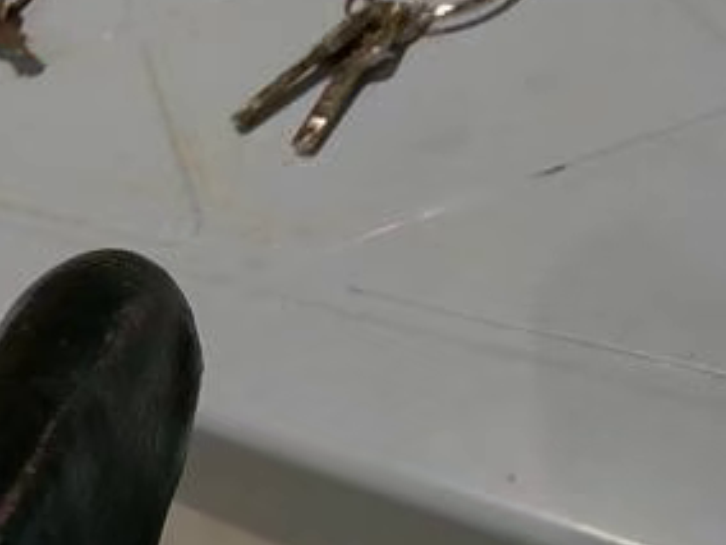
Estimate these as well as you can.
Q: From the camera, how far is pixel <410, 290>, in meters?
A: 0.183 meters
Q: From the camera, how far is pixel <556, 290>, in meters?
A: 0.172 meters
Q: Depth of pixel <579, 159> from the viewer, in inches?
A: 7.6 inches
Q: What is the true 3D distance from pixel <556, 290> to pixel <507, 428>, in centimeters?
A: 2.8 centimeters
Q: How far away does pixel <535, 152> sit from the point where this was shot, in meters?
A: 0.197 meters
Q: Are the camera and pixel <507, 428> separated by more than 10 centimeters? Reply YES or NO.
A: YES
